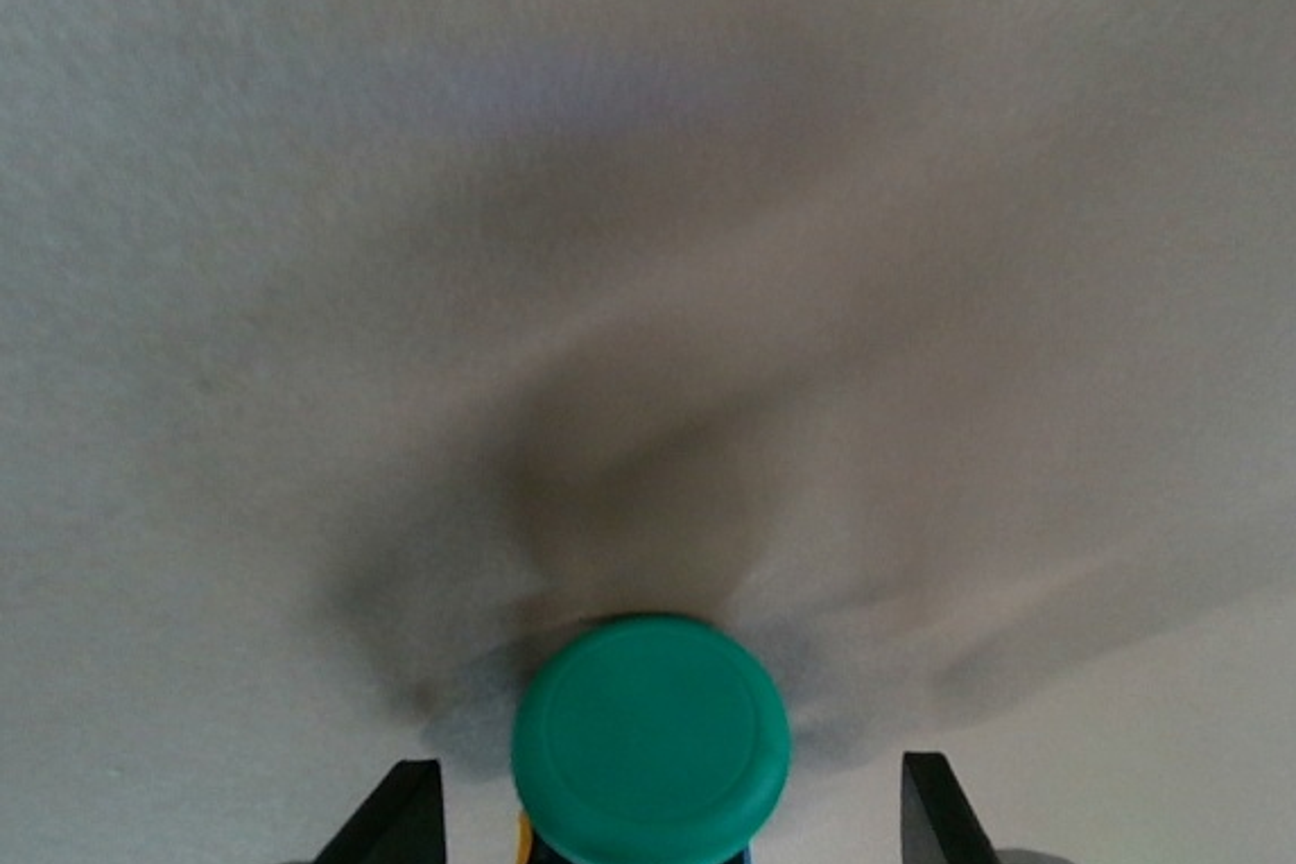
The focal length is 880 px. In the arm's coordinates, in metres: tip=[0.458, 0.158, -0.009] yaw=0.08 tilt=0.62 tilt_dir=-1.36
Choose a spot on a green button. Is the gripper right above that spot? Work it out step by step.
Green button: at (648, 742)
Spot straight below the gripper: (675, 784)
Gap right in the image ≈ -0.002 m
Gap up in the image ≈ 0.048 m
Image right, in the arm's axes = (cos(yaw), sin(yaw)) = (cos(0.08), sin(0.08)) = (0.997, 0.080)
Image up, in the arm's axes = (-sin(yaw), cos(yaw)) = (-0.080, 0.997)
Move = gap right · image right + gap up · image up = -0.002 · (0.997, 0.080) + 0.048 · (-0.080, 0.997) = (-0.006, 0.048) m
Goal = tip + move = (0.458, 0.158) + (-0.006, 0.048) = (0.452, 0.206) m
Distance to move = √((-0.006)² + 0.048²) = 0.048 m
Lined up (within 0.02 m)? 0.048 ≥ 0.02, so no
